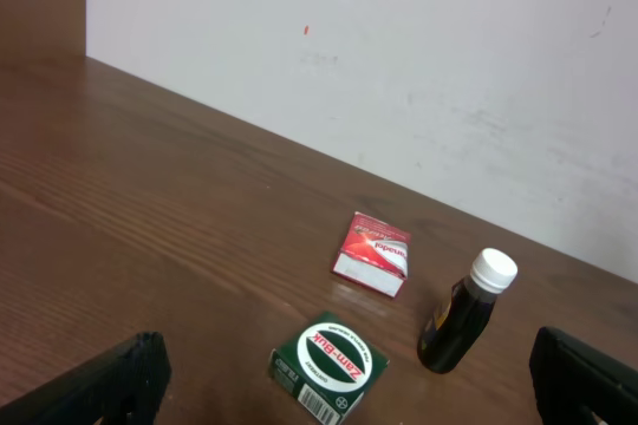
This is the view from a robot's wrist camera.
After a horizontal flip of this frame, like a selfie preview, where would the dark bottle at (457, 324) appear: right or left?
Left.
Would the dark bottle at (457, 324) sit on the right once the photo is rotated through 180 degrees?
No.
